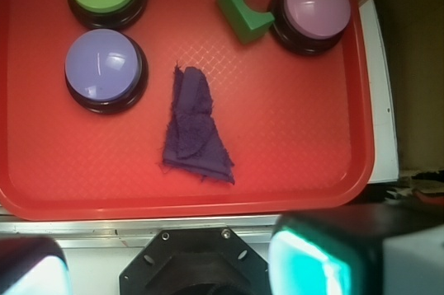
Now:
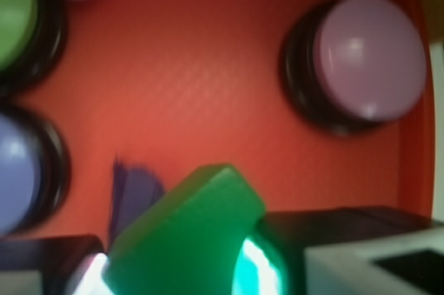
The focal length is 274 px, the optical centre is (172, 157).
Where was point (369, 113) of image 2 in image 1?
[318, 33]
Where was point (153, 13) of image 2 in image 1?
out of view
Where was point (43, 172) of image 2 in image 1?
[139, 64]
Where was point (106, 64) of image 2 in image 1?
[169, 15]
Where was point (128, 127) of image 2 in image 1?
[182, 50]
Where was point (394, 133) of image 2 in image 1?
[340, 55]
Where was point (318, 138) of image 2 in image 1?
[294, 57]
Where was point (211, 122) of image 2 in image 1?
[231, 47]
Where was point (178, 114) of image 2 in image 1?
[211, 43]
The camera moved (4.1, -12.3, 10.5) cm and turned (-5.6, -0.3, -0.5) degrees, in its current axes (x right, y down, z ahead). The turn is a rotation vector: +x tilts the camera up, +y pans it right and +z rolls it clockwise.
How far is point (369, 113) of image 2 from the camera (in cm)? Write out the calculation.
Match in image 1: (318, 33)
Lens distortion: too large to triangulate
Depth by eye ≈ 14.1 cm
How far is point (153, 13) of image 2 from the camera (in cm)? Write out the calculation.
Match in image 1: out of view, so can't triangulate
Depth by eye ≈ 16.7 cm
